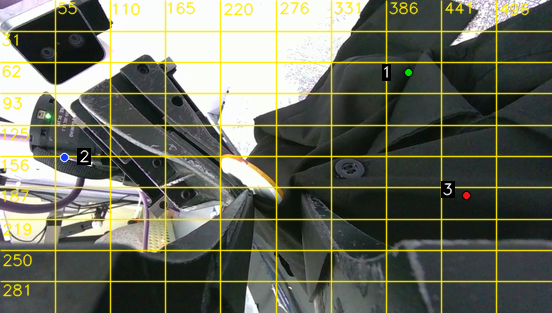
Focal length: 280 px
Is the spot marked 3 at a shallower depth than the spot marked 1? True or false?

True

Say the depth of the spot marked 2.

Approx. 0.251 m

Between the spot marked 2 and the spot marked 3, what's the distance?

Approx. 0.304 m

